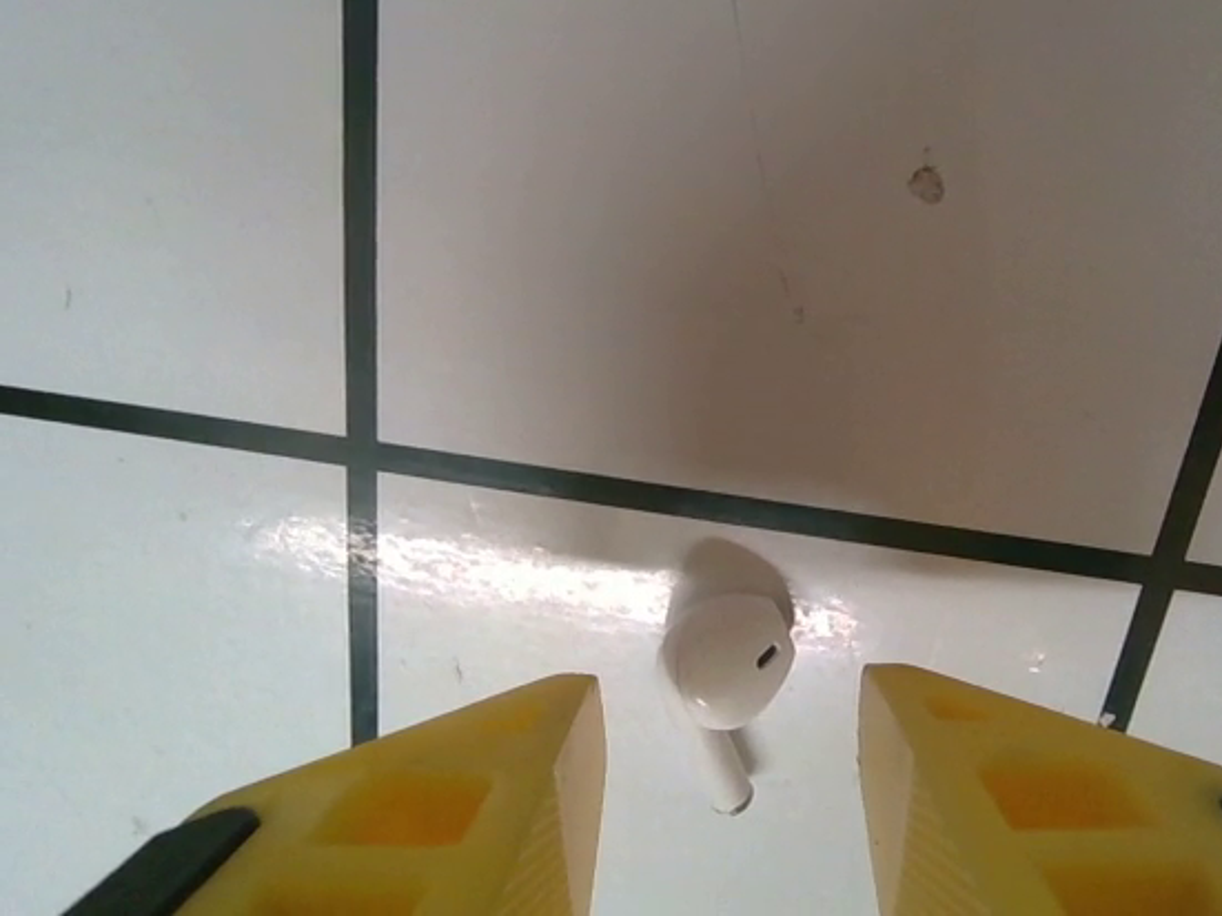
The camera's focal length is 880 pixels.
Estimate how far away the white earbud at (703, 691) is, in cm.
11.2
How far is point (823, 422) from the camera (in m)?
0.103
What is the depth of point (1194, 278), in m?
0.094
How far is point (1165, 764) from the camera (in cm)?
6.7
